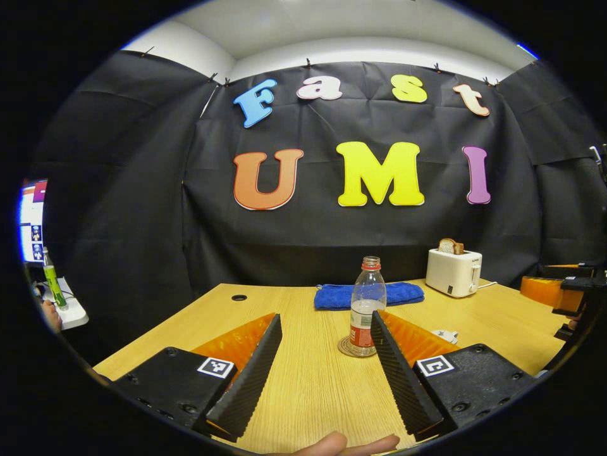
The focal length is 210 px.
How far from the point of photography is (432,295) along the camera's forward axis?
0.526 metres

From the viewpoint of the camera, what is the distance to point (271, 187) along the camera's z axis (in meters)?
0.761

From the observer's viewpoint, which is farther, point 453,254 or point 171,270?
point 171,270

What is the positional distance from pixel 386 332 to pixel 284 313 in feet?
1.458

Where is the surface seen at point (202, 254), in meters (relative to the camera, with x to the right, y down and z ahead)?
(-0.436, 0.124, 0.777)

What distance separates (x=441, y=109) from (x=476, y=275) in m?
0.860

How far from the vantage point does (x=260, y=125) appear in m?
0.806

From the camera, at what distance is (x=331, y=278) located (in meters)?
0.722

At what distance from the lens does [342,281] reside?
718mm

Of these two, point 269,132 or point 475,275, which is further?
point 269,132

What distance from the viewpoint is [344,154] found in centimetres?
72.3

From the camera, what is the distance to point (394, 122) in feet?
2.285

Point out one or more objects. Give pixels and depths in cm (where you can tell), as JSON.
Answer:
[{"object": "table", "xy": [312, 379], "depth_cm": 22.8}, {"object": "clear water bottle", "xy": [367, 304]}, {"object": "round coaster", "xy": [348, 349], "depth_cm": 30.8}, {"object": "white toaster", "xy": [453, 270], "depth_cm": 48.6}]

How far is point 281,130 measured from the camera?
791 mm

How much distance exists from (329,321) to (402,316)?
195 millimetres

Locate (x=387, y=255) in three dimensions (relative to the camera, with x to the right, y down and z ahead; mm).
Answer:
(309, 116, 685)

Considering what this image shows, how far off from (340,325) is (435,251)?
17.99 inches

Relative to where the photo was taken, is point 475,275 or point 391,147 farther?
point 391,147
